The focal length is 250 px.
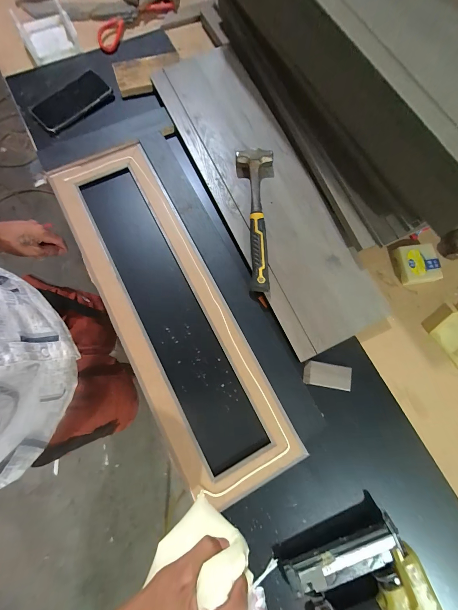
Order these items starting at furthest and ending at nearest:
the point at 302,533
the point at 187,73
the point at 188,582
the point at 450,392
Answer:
the point at 187,73 > the point at 450,392 > the point at 302,533 > the point at 188,582

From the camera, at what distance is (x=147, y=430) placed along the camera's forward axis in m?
1.174

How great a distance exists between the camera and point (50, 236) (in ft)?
1.649

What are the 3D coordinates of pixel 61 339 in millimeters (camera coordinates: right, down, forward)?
(-255, 52, 379)

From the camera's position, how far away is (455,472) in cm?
41.7

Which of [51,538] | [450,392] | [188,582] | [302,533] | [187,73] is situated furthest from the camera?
[51,538]

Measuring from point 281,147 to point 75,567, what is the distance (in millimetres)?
1706

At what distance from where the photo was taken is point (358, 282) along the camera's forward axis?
46.8 centimetres

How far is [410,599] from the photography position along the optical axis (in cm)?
34.5

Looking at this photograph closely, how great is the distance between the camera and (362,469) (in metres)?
0.412

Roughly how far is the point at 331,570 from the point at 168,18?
1.104 meters

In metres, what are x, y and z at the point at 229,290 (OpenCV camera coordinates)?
(0.001, -0.028, 0.468)

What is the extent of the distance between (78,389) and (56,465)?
3.156 feet

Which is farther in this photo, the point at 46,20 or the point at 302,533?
the point at 46,20

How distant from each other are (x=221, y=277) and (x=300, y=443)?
31.4cm

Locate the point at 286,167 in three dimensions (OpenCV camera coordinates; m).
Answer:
(0.114, -0.275, 0.499)

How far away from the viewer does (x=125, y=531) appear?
1081 mm

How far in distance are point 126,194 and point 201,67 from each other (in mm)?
302

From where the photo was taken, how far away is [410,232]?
0.427m

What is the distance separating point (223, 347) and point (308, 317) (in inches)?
6.47

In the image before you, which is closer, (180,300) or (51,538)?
(180,300)

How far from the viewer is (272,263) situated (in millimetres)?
456

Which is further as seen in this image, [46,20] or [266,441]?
[46,20]
